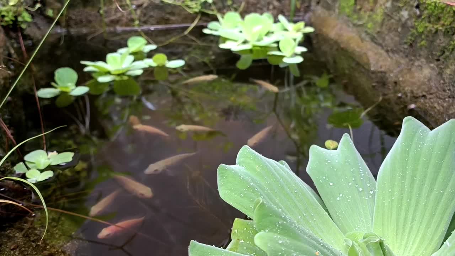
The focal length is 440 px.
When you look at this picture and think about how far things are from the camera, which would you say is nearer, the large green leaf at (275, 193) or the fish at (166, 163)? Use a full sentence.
Looking at the large green leaf at (275, 193) and the fish at (166, 163), what sits nearer the lens is the large green leaf.
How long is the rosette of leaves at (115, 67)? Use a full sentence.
The object referred to as the rosette of leaves at (115, 67) is roughly 0.099 m long.
